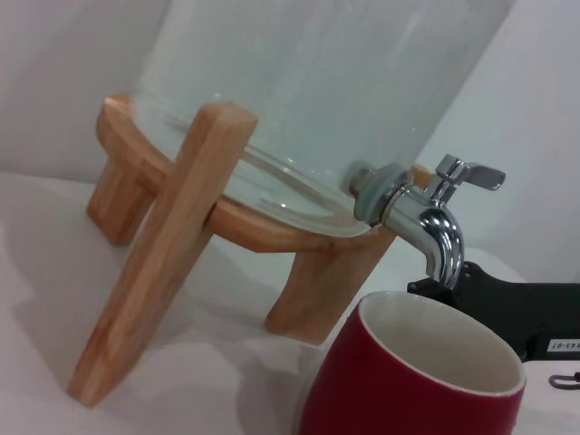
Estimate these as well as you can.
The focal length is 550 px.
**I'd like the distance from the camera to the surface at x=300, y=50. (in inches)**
9 in

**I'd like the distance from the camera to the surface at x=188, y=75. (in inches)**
10 in

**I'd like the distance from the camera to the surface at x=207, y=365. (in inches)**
12 in

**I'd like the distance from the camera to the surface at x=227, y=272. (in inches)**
16 in

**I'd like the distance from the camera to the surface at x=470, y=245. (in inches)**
32 in

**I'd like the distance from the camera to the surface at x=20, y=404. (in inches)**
9 in

